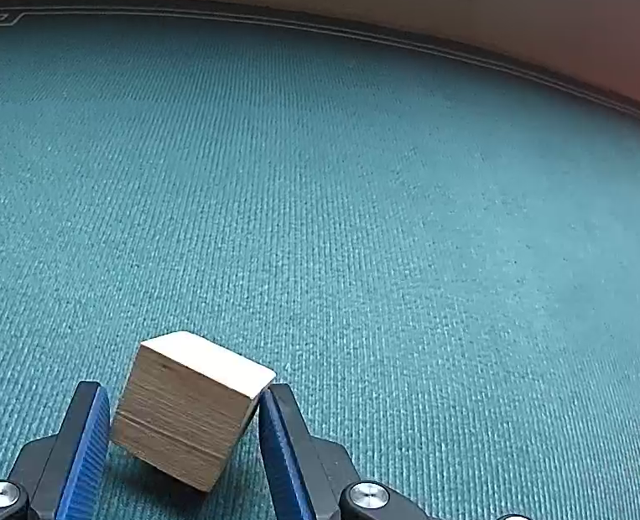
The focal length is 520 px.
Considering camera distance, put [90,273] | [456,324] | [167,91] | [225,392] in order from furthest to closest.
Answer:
[167,91], [456,324], [90,273], [225,392]

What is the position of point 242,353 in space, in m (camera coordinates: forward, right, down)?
(0.156, -0.023, 0.029)

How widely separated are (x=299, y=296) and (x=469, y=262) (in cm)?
7.9

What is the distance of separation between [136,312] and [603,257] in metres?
0.226

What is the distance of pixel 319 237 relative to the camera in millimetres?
200

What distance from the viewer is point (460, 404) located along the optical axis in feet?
0.530

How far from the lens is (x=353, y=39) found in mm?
357

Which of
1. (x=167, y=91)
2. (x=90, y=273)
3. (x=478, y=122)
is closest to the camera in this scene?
(x=90, y=273)

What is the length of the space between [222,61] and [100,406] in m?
0.240

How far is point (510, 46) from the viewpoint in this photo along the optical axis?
41.4cm

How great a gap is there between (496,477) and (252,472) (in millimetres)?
77

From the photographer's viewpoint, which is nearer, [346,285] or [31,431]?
[31,431]

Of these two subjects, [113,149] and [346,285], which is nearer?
[346,285]

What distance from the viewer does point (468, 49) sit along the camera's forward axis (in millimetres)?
400

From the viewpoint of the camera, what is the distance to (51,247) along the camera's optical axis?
0.165m

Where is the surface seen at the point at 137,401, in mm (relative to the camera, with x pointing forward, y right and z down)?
(113, -42, 34)

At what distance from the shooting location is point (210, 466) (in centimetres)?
11.2

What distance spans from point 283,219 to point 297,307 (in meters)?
0.044

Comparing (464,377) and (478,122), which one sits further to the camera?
(478,122)

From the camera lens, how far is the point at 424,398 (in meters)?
0.160

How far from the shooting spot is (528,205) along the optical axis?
254 mm

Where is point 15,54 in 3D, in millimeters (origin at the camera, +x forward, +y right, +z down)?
(259, -180, -130)

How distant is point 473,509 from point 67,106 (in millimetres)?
248
